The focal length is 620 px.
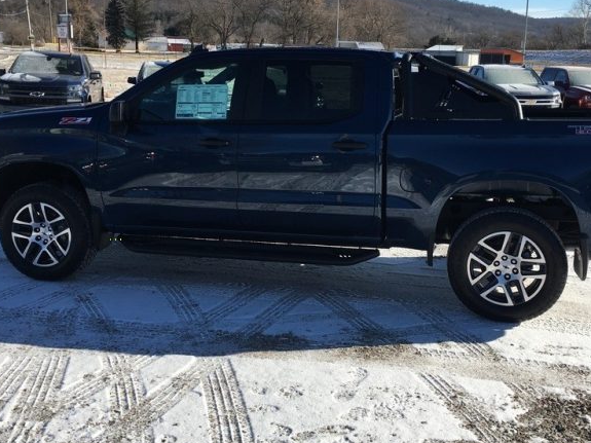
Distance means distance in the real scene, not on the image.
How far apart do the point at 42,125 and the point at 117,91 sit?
22.0 meters

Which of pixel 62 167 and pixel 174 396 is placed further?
pixel 62 167

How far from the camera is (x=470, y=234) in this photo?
440cm

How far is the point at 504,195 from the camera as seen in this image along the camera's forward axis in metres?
4.45

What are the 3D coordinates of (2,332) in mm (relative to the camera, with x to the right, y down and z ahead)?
(-1985, 749, 4353)

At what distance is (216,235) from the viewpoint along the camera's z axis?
16.4ft

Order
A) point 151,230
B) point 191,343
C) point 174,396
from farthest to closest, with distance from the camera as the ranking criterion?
point 151,230, point 191,343, point 174,396

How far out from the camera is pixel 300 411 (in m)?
3.38

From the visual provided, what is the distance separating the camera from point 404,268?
576 centimetres

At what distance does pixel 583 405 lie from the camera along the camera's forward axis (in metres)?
3.46

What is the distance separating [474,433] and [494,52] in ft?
188

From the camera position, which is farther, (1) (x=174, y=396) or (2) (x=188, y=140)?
(2) (x=188, y=140)

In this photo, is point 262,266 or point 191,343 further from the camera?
point 262,266

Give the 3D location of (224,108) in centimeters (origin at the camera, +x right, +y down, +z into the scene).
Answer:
(-55, -88, 485)

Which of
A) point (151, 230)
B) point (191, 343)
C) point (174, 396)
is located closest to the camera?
point (174, 396)

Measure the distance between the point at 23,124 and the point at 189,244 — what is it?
1720mm

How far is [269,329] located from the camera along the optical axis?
4.42 metres

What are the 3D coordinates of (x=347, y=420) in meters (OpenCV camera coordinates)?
(0.27, 1.03, 3.29)

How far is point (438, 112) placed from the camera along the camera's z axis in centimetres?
464

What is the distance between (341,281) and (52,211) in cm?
247

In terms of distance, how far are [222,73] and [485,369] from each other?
2.92 m

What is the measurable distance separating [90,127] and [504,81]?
51.7 feet

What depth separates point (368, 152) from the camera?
448 centimetres
